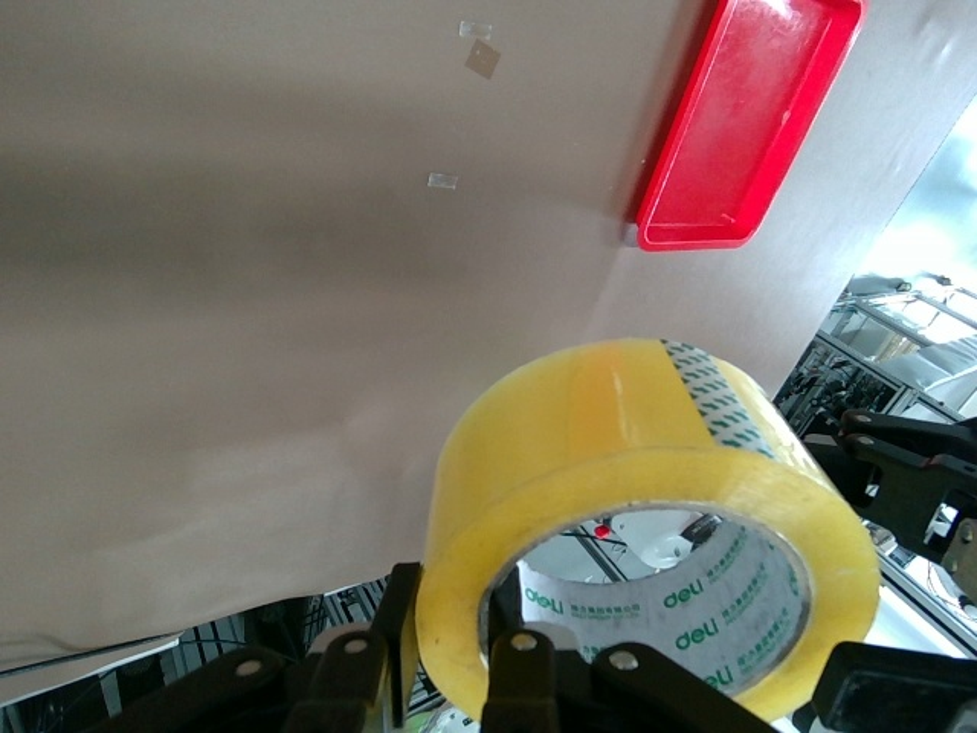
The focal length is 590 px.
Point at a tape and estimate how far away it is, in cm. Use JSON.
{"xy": [608, 428], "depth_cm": 13.1}
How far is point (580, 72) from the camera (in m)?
0.595
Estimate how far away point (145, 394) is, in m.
0.536
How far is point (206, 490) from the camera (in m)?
0.642
